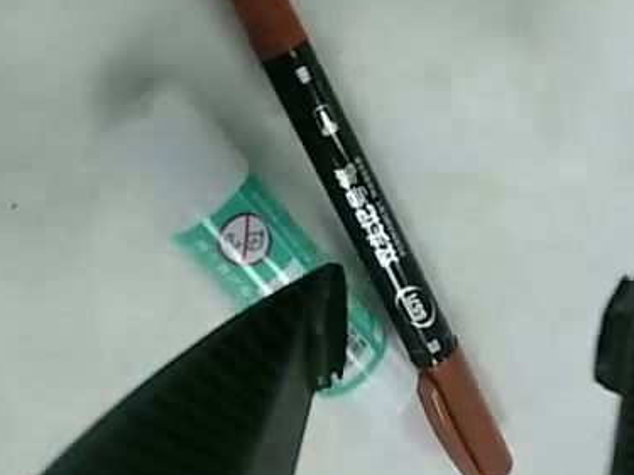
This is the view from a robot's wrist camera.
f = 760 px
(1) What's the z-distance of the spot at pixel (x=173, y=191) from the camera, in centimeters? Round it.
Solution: Roughly 14 cm.
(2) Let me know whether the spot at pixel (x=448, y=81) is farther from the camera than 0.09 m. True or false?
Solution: True
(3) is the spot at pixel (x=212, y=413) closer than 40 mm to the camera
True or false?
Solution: False
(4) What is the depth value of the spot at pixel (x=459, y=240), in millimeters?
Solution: The depth is 174 mm.
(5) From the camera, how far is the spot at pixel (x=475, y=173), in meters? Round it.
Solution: About 0.17 m.
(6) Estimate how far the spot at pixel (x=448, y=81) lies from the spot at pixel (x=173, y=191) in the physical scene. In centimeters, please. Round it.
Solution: Around 6 cm.
